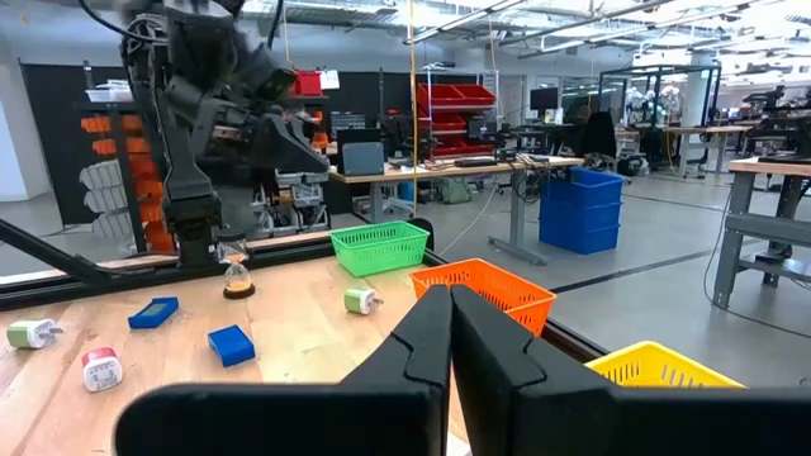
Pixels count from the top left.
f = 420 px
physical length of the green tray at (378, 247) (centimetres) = 15.4
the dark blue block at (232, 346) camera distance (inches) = 17.7
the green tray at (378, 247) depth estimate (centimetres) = 67.8
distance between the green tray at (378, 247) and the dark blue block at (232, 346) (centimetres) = 28.4
